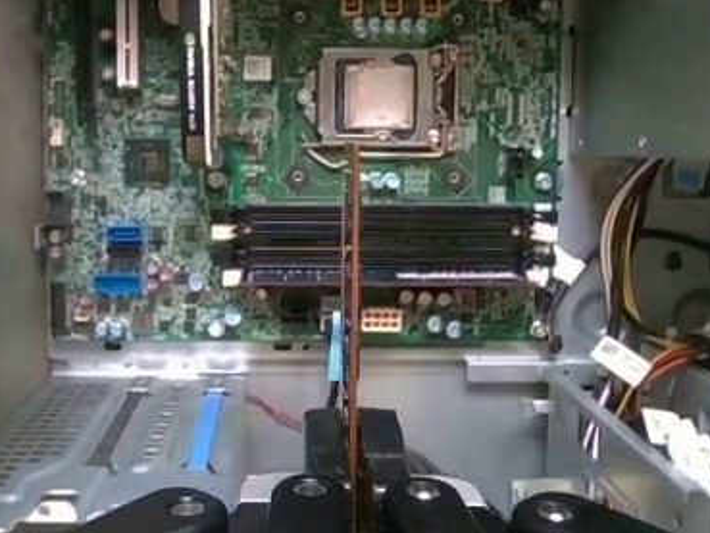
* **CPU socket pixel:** 387,95
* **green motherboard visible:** Yes.
